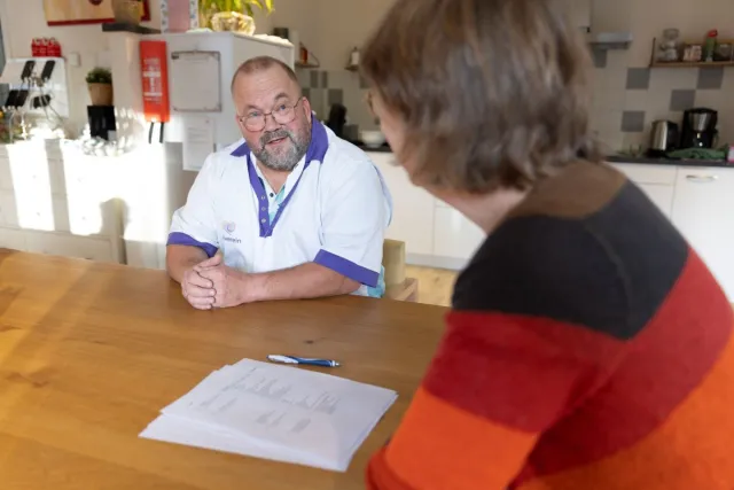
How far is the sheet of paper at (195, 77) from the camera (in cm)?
297.3
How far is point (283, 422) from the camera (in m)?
0.794
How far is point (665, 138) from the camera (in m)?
3.703
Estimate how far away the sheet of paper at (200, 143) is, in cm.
305.4
